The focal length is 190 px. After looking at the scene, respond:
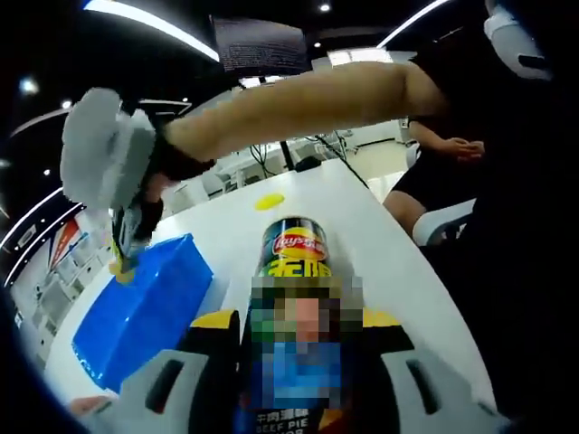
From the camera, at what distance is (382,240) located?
212 millimetres

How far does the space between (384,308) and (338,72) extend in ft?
0.740

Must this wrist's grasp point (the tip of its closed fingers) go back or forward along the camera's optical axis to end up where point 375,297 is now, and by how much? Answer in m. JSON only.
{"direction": "forward", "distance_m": 0.024}

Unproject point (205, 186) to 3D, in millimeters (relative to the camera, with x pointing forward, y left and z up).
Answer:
(4547, 2356, 878)

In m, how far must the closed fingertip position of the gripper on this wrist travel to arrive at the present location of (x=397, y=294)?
0.096

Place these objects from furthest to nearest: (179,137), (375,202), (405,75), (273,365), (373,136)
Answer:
(373,136) > (375,202) > (405,75) > (179,137) > (273,365)

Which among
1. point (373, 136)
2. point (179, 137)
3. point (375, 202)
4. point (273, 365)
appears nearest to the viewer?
point (273, 365)

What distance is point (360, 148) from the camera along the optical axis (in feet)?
13.606

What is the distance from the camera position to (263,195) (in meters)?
0.518

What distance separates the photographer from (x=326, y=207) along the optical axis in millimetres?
334

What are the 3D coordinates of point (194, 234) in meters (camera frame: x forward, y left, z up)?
(0.442, 0.263, -0.037)

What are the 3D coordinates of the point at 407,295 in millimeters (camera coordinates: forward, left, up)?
(136, -98, -66)

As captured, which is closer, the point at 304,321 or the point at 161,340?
the point at 304,321

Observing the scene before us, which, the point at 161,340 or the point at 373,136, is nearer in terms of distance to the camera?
the point at 161,340

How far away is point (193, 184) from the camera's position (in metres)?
3.912

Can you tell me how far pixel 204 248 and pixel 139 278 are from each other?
0.494 ft

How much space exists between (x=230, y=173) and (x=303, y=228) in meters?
2.143

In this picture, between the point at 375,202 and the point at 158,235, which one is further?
the point at 158,235

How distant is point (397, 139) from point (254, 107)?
4.921 meters

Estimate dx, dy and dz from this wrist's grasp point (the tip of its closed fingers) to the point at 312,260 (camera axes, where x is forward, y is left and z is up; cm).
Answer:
(0.0, -1.4, 2.3)

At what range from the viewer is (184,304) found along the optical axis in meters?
0.175

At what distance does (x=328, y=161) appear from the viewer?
2.096 feet

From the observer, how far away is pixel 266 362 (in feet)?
0.215

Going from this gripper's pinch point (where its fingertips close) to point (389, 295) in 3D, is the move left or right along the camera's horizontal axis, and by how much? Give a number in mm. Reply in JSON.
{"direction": "right", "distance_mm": 86}

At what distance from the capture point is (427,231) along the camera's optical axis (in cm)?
31.9

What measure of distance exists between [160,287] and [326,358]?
0.170m
